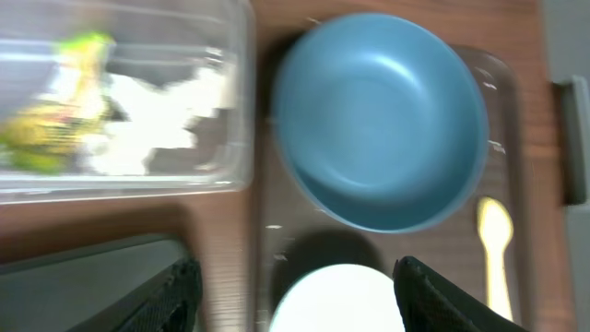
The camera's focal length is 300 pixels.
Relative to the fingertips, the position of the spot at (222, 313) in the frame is lower.
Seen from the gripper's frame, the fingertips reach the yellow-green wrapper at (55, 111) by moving 18.8 centimeters left, 0.9 centimeters up and 15.5 centimeters forward.
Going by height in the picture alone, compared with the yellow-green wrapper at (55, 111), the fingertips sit lower.
